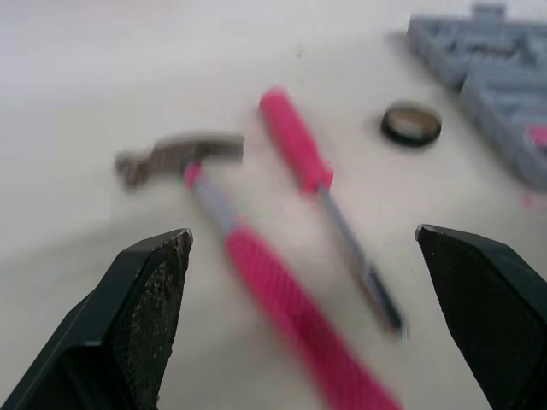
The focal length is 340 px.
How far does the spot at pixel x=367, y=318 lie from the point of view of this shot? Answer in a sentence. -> It's 13.5cm away.
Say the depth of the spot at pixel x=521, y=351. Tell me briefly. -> 6.1cm from the camera.
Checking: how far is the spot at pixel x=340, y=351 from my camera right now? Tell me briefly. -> 12.1cm.
